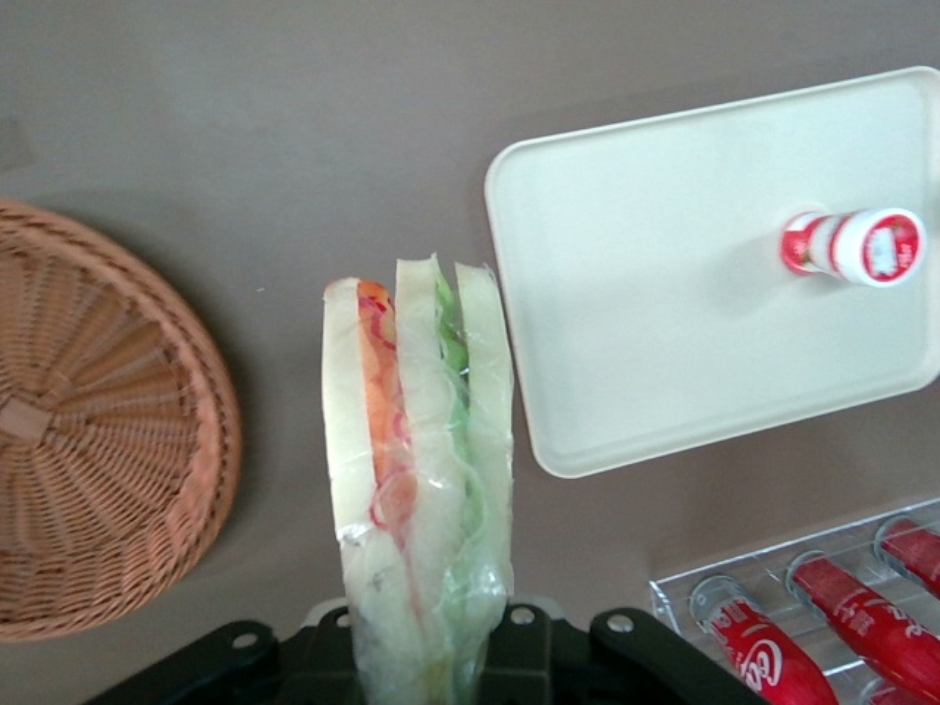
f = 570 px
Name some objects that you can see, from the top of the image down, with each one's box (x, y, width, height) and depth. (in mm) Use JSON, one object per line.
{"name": "white tray", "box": [486, 68, 454, 409], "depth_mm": 452}
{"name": "brown wicker basket", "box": [0, 200, 241, 440], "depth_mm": 404}
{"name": "white and red bottle", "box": [780, 209, 147, 79], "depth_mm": 387}
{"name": "clear plastic container", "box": [651, 499, 289, 206], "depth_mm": 520}
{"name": "white and red bottle", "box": [874, 516, 66, 82], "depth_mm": 510}
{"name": "white and red bottle", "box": [786, 551, 154, 153], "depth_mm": 410}
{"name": "red Coca-Cola bottle", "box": [690, 576, 149, 129], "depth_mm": 428}

